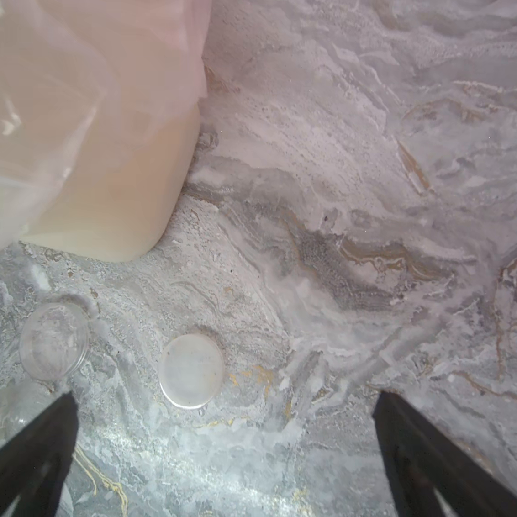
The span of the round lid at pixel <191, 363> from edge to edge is 5.8 cm.
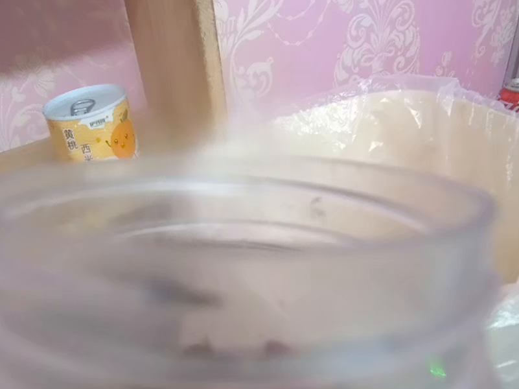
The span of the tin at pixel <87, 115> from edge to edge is 6.8 cm.
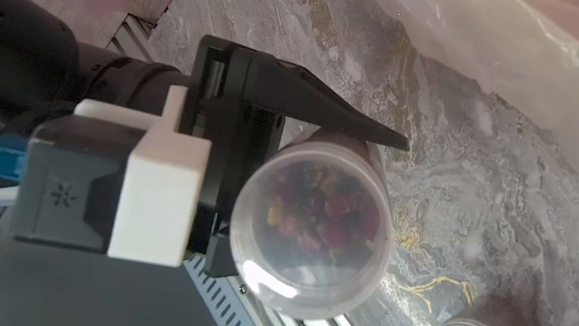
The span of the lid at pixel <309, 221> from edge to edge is 5.9 cm.
